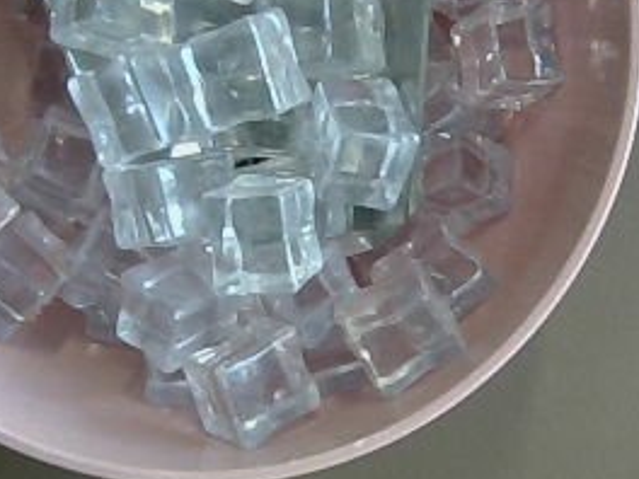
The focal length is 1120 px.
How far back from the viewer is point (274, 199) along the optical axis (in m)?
0.26

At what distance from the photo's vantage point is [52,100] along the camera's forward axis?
1.078ft

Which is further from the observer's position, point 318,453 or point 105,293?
point 105,293

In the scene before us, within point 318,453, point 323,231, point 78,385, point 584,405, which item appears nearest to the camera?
point 318,453

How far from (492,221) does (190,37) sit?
0.10 m

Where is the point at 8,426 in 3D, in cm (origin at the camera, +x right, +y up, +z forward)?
(-7.1, -4.3, 25.6)

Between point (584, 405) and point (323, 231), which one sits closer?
point (323, 231)

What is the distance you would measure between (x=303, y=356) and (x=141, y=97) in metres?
0.07

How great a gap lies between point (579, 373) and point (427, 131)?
100 mm

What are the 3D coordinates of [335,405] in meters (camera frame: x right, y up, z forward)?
(0.004, -0.041, 0.277)

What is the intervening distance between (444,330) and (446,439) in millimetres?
83

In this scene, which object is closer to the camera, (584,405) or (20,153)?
(20,153)

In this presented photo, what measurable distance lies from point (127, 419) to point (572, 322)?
14.3 cm

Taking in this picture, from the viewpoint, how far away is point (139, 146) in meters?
0.27

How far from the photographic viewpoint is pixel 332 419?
0.883 feet

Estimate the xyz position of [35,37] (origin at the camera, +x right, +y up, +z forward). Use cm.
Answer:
(-8.2, 5.8, 33.3)

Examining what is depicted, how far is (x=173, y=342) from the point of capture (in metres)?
0.27

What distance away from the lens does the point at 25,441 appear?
0.25 metres

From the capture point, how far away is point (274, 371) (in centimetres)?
27.0

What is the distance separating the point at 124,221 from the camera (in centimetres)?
27.0

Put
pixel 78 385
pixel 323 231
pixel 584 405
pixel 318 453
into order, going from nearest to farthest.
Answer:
pixel 318 453
pixel 323 231
pixel 78 385
pixel 584 405

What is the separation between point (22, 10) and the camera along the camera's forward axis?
0.33 metres

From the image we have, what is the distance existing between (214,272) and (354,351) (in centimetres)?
4.0
